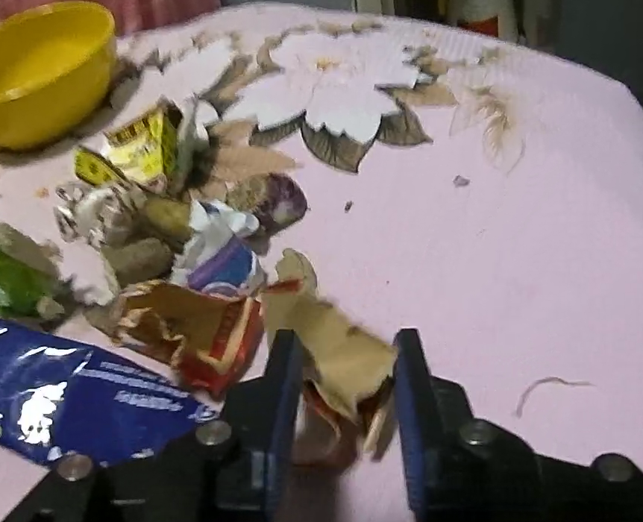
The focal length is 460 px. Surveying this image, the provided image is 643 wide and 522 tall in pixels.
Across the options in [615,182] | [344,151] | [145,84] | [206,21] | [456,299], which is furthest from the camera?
[206,21]

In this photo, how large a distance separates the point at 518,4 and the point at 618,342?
5.068ft

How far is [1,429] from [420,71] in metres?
0.254

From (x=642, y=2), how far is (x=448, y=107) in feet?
3.102

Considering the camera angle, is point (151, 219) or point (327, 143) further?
point (327, 143)

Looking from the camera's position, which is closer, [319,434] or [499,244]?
[319,434]

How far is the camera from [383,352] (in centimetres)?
12.9

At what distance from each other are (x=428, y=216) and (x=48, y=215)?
20.5cm

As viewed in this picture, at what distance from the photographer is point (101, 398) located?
12.9 cm

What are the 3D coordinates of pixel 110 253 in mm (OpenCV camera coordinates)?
(-89, -2, 180)

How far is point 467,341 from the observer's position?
138mm

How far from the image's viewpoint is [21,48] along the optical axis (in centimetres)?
30.0

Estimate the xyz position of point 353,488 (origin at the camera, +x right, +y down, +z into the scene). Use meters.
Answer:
(0.008, 0.063, 0.115)

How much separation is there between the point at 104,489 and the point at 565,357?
0.130 meters

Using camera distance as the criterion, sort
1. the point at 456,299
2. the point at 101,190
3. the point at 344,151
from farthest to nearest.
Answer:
1. the point at 344,151
2. the point at 101,190
3. the point at 456,299

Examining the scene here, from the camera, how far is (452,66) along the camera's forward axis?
0.756 feet

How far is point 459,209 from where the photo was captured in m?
0.174

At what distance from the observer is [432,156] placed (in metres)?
0.195

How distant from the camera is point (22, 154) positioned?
0.275 meters

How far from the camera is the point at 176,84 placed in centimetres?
28.4

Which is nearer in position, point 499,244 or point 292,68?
point 499,244

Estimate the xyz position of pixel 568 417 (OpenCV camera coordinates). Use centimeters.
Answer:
(7.2, 4.7, 11.5)

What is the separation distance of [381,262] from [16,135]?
0.261 m
